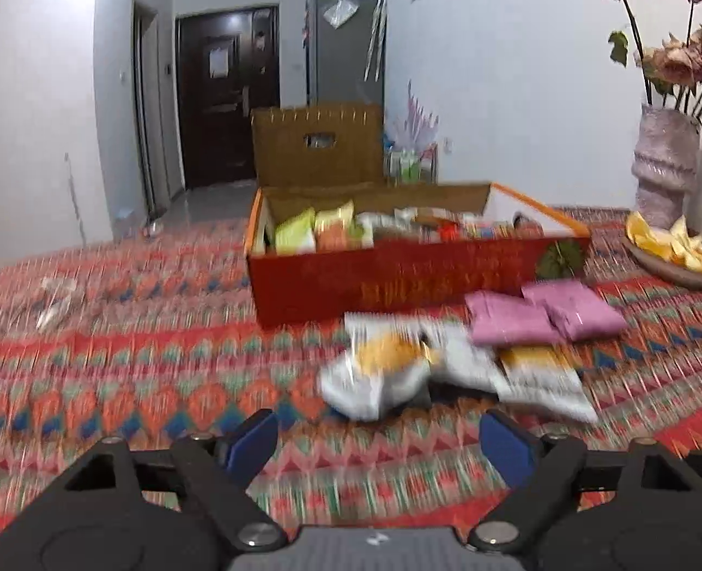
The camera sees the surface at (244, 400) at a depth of 25.3 centimeters.
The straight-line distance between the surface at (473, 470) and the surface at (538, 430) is 5.5 centimeters.
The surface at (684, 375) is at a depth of 24.3 centimeters.
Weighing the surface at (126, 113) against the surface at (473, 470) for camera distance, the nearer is the surface at (473, 470).
